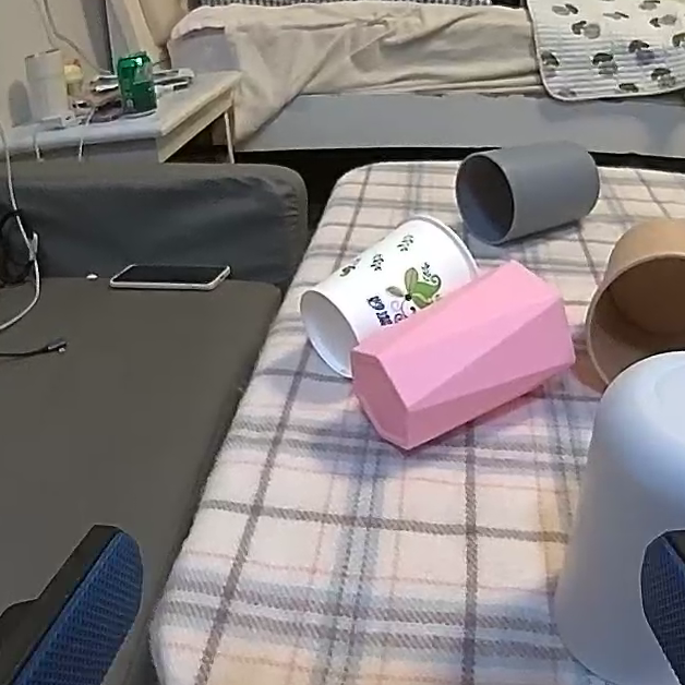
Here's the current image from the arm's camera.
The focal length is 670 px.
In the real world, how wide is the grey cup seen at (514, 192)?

The grey cup seen at (514, 192) measures 2.6 inches across.

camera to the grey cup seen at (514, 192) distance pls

The grey cup seen at (514, 192) appears at a camera distance of 18.2 inches.

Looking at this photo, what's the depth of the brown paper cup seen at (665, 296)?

Looking through the camera, the brown paper cup seen at (665, 296) is about 14.8 inches away.

